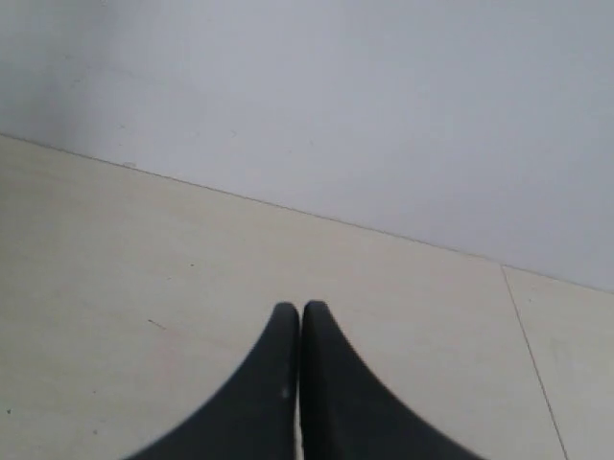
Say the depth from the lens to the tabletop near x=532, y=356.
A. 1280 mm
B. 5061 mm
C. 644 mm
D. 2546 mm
C

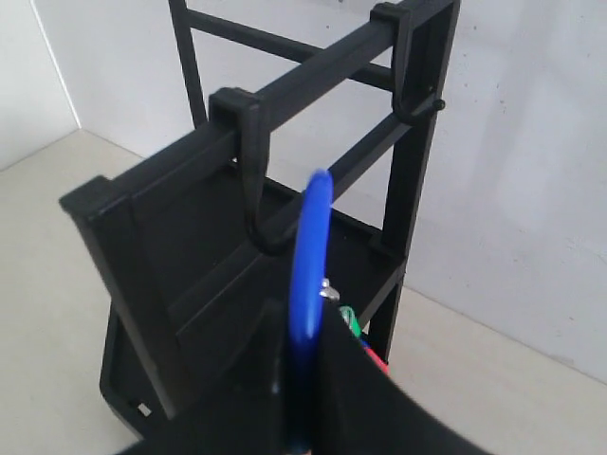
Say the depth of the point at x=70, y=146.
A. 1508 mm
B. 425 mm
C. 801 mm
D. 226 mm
C

